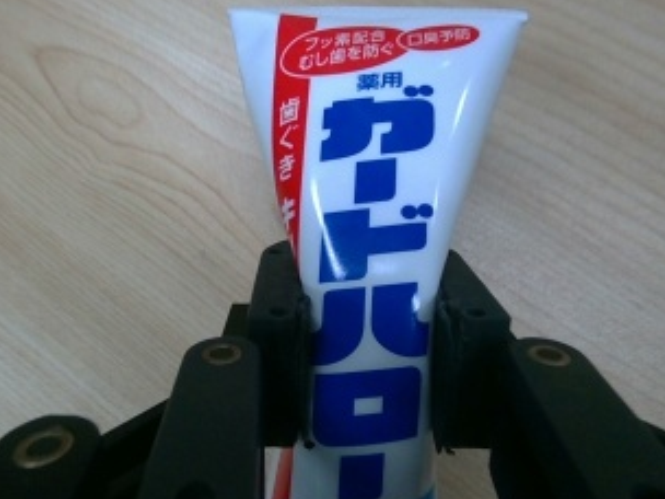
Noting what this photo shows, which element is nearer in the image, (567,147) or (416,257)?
(416,257)

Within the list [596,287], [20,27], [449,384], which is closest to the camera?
[449,384]

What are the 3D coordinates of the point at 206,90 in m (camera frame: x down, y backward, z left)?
(-0.049, -0.145, 0.039)

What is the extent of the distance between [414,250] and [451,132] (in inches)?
0.82

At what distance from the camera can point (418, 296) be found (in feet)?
0.269

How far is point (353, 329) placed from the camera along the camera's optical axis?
0.082m

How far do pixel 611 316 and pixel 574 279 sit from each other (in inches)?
0.52

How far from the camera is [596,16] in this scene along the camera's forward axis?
137 mm

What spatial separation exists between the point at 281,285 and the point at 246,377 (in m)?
0.021

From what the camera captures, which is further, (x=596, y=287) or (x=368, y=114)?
(x=596, y=287)

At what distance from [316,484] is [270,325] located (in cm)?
3.2

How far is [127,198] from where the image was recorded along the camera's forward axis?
14.4cm

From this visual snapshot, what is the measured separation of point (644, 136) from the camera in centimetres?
13.2

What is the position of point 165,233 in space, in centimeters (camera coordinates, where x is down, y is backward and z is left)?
(-0.5, -14.1, 5.0)

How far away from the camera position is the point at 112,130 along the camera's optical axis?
14.7cm

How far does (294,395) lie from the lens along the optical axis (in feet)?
0.251

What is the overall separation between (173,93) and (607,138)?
127 mm

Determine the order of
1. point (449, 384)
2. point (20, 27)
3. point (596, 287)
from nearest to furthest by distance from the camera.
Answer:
point (449, 384)
point (596, 287)
point (20, 27)

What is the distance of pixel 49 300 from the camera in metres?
0.142

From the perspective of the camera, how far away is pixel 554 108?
135 millimetres

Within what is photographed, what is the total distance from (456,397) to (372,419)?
0.015 m

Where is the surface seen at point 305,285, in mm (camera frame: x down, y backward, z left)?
(6, -83, 5)
